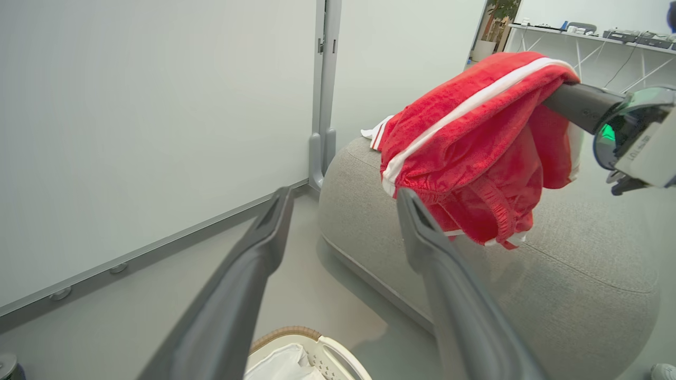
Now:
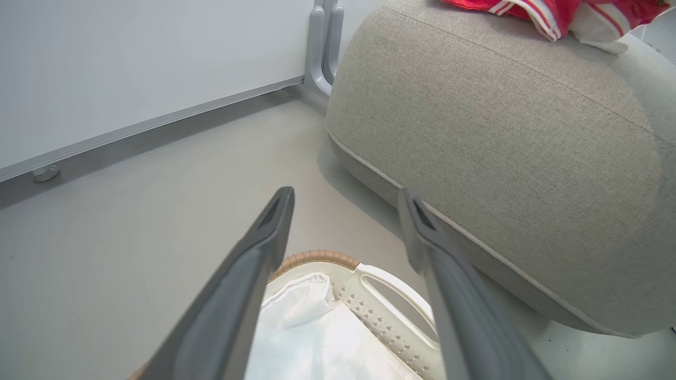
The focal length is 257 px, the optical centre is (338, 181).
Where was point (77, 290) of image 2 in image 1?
[135, 355]
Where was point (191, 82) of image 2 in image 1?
[223, 197]
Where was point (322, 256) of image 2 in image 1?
[296, 330]
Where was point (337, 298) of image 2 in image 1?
[312, 365]
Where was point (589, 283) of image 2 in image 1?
hidden
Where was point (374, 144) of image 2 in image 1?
[347, 240]
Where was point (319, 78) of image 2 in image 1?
[320, 180]
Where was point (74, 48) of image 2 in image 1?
[151, 189]
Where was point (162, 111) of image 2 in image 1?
[202, 218]
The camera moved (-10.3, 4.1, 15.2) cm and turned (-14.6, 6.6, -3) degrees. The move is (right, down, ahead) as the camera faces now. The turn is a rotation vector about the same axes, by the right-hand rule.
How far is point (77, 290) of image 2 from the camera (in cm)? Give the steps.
Match in image 1: (135, 355)
Lens distortion: too large to triangulate
Depth ≈ 31.3 cm
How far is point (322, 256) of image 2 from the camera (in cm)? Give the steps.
Match in image 1: (296, 330)
Lens distortion: small
Without the rotation = (296, 330) rotated by (14.6, -6.6, 3) degrees = (265, 252)
Parallax in x = 265 − 322 = -57 px
Pixels from centre = 265 − 338 = -73 px
Depth = (focal length × move right − pixels from centre × move ahead) / parallax = (257 × (-10.3) − (-73) × 15.2) / (-57) = (-2647.1 − (-1109.6)) / (-57) = -1537.5 / (-57) = 27.0 cm
